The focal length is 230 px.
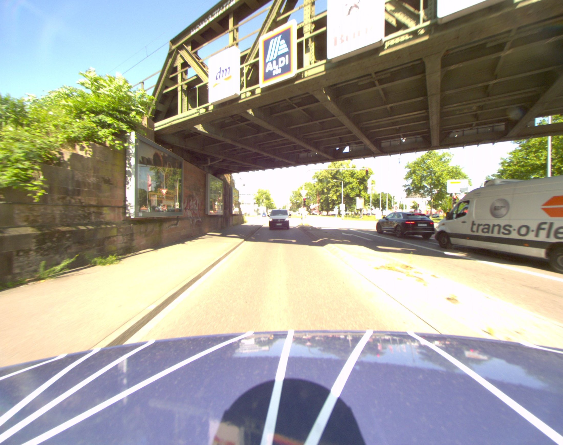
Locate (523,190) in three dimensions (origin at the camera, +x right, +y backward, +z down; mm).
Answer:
(7377, -6711, -980)

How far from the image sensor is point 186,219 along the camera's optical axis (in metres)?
12.9

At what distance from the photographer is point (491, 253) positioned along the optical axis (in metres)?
7.68

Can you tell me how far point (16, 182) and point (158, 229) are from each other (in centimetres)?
531

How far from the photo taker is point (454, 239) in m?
9.24

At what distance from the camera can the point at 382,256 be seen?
28.1ft

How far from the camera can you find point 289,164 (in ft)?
53.4

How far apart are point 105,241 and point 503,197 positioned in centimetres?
1243

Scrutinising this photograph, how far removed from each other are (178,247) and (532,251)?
12540mm

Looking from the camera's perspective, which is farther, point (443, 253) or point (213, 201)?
point (213, 201)

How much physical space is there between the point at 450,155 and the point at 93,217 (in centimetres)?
4989

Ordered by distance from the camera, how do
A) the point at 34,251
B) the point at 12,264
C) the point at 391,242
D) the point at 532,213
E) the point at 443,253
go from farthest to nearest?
the point at 391,242, the point at 443,253, the point at 532,213, the point at 34,251, the point at 12,264

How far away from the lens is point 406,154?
1285 cm

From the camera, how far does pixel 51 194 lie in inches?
212

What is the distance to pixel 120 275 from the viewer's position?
19.3ft

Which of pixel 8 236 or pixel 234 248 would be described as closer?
pixel 8 236

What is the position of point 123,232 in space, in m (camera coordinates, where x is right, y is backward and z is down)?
(-5.02, -7.68, 0.31)

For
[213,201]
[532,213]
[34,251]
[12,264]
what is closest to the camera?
[12,264]

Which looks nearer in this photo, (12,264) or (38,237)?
(12,264)

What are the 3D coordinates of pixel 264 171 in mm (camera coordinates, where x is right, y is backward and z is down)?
(-1378, -18968, -4216)

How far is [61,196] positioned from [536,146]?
34821 mm

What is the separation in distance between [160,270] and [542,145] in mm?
33226

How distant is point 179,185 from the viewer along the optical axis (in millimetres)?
11276
